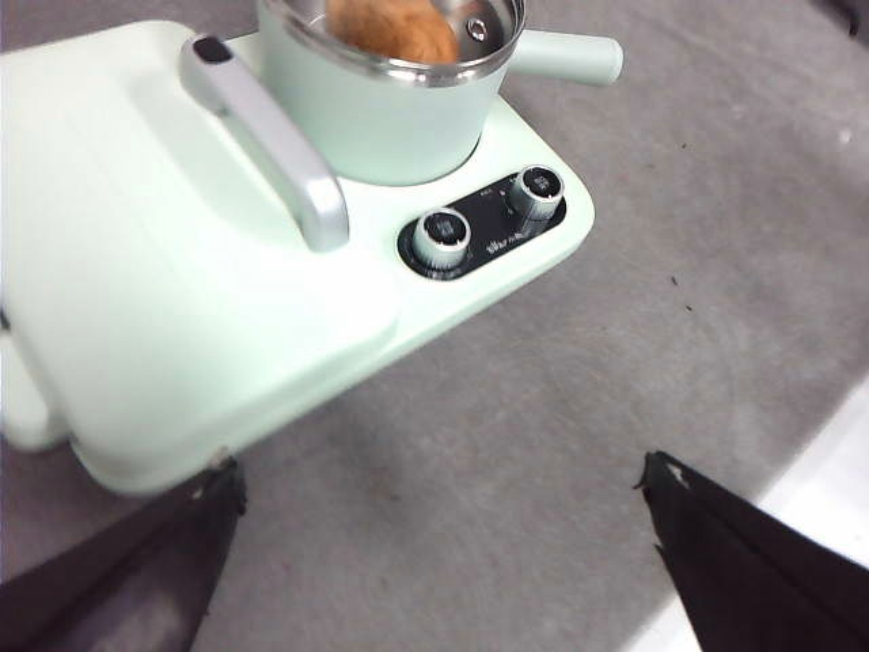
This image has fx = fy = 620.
side offset from the fingertips to the steamer at (382, 122) ... 3.7 cm left
axial distance tip to the orange-brown potato at (395, 30) ... 28.7 cm
the orange-brown potato at (395, 30) alignment move from the tool axis ... 2.9 cm left, then 10.6 cm up
depth at the steamer at (382, 122) ... 35.1 cm
vertical error from the gripper's centerline to the steamer at (382, 122), wrist view ... 5.7 cm up
